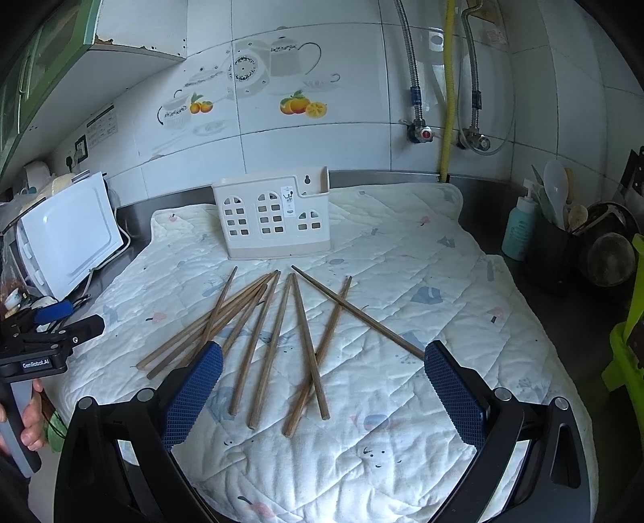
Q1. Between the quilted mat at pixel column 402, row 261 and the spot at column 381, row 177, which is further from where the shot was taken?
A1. The spot at column 381, row 177.

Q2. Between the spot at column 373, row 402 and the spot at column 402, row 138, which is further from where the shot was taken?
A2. The spot at column 402, row 138.

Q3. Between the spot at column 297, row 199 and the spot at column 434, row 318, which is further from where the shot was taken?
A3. The spot at column 297, row 199.

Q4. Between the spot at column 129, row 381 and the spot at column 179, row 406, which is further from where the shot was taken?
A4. The spot at column 129, row 381.

